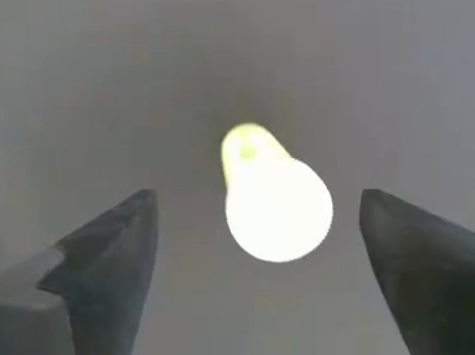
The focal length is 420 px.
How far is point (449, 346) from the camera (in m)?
0.070
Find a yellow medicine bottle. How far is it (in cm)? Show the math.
Pixel: (275, 194)
Opposite edges: (230, 231), (300, 161)
Apparent size = √((300 - 230)² + (231 - 161)²) = 99 px
Physical size ≈ 2.7 cm
Distance = focal length × physical size / apparent size = 420 × 2.7 / 99 = 11.5 cm
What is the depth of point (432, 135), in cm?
17.8
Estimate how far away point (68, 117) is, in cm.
15.9
